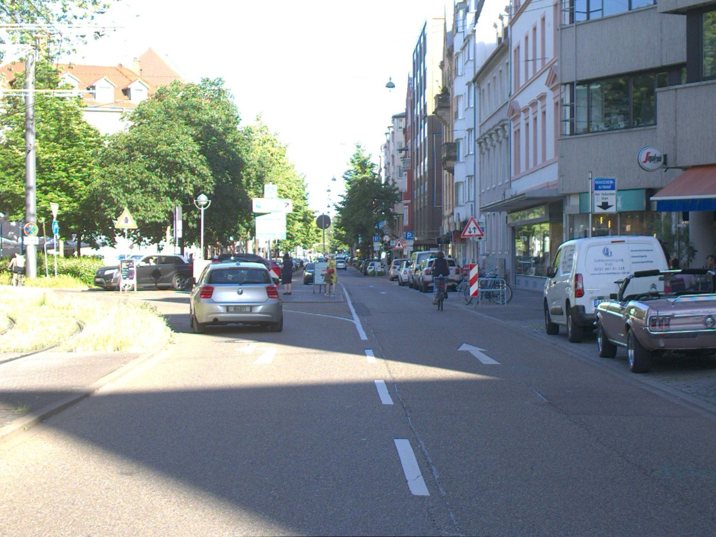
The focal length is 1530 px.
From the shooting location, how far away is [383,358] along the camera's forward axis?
2205cm

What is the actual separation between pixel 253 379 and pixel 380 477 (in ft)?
27.3

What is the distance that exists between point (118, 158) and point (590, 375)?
57050 mm

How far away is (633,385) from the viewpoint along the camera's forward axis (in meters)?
18.4

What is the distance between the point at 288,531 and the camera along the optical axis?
8600 millimetres

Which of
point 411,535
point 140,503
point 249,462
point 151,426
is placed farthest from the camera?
point 151,426

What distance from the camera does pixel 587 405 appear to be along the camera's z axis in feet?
52.3

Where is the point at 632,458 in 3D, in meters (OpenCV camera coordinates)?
(2.13, 1.46, 11.90)

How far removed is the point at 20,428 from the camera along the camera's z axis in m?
12.9

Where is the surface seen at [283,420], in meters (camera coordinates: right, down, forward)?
(-0.68, 1.38, 14.03)

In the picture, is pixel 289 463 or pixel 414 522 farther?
pixel 289 463

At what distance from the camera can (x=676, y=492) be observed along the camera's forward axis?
1024cm

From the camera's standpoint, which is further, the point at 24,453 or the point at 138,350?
the point at 138,350

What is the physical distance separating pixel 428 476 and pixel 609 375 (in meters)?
9.53

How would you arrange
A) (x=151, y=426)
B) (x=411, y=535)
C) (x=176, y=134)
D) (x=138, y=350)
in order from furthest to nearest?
(x=176, y=134), (x=138, y=350), (x=151, y=426), (x=411, y=535)

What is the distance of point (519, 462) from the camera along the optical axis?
11.5 m

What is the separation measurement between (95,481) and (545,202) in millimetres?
55884

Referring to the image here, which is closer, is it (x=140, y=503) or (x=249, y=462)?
(x=140, y=503)

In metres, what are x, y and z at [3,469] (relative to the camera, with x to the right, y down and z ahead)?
(-2.49, 1.40, 10.76)

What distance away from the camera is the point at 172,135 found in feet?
238

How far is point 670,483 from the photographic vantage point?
10677 millimetres

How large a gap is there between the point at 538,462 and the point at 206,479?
2.62 meters

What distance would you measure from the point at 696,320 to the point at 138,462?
1021 centimetres
